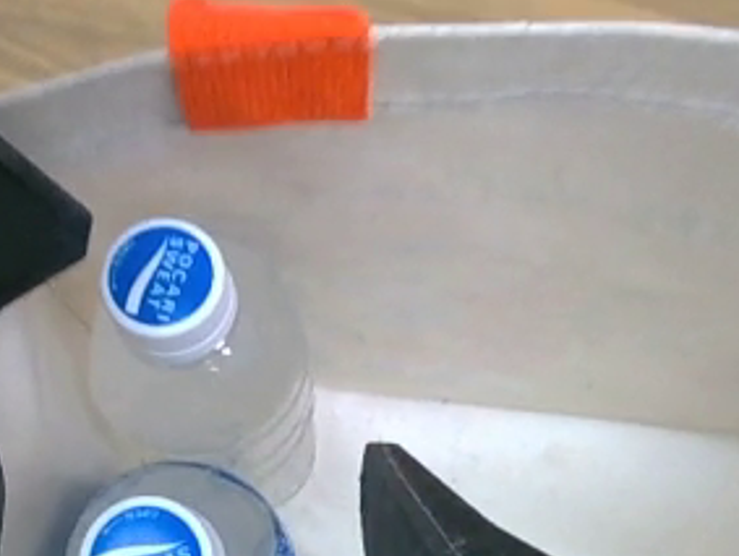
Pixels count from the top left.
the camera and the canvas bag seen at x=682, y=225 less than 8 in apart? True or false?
false
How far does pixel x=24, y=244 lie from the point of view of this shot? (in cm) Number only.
19
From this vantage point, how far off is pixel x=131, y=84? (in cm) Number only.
20
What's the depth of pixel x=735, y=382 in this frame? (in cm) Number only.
38
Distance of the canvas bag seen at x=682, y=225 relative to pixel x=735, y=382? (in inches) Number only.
5
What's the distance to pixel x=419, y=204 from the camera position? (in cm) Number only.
27
